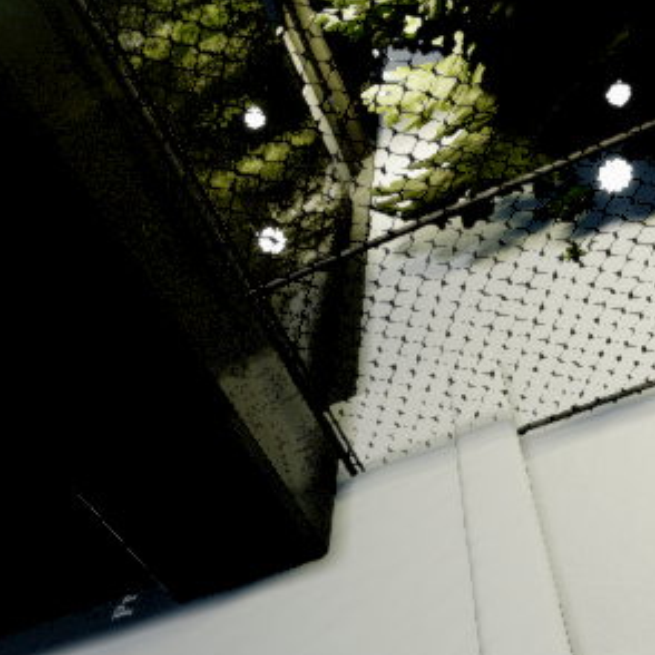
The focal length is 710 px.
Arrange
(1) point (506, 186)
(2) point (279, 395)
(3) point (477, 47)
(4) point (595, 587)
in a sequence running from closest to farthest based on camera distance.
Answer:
(4) point (595, 587)
(1) point (506, 186)
(2) point (279, 395)
(3) point (477, 47)

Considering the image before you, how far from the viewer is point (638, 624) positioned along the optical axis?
2692mm

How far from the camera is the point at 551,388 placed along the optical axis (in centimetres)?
444

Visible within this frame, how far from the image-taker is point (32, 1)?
3.33 metres

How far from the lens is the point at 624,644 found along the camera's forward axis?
8.70ft

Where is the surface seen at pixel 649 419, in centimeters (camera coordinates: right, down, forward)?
(180, 51, 376)

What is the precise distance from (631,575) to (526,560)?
472 millimetres

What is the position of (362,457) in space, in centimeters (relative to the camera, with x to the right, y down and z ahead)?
(23, 85, 449)

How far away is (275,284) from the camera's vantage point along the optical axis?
12.7 feet

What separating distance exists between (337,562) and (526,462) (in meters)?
1.23

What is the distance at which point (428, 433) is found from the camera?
14.4 feet

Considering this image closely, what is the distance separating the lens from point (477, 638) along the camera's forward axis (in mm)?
2825

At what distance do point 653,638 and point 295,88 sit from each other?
7.70 m

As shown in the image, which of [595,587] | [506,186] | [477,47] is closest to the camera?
[595,587]

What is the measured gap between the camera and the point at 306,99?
1011 centimetres

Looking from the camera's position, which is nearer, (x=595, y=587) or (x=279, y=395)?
(x=595, y=587)

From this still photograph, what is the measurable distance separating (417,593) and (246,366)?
1456 millimetres

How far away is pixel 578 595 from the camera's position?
9.62 ft

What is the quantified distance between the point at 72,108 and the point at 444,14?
534 centimetres

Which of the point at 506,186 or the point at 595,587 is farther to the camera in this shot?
the point at 506,186

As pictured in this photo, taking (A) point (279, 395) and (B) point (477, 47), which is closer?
(A) point (279, 395)

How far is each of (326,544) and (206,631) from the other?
0.79 metres

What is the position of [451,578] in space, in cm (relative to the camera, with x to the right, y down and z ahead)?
(59, 121, 322)
